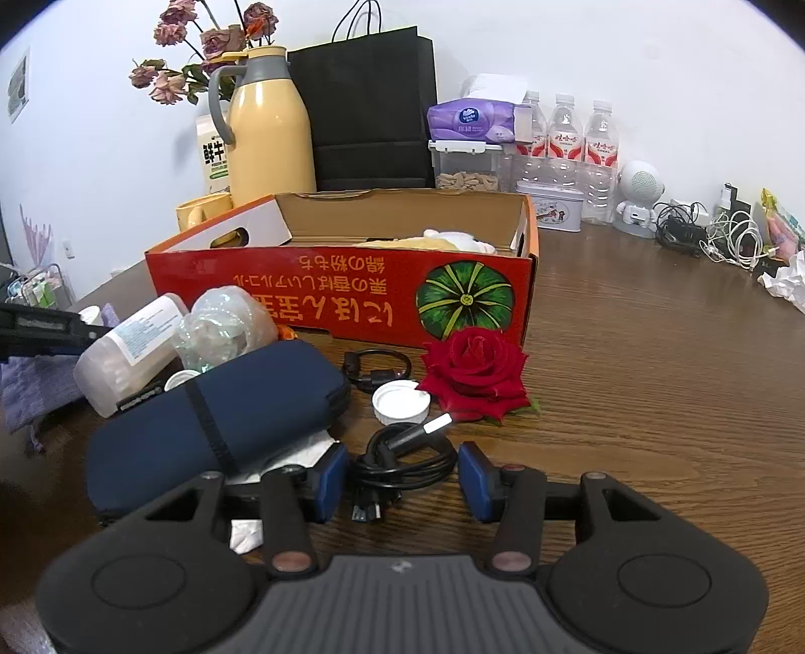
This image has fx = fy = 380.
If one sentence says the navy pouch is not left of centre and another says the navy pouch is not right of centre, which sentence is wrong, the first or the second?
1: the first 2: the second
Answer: 1
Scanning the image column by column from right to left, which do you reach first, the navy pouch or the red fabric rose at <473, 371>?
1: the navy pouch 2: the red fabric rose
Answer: 2
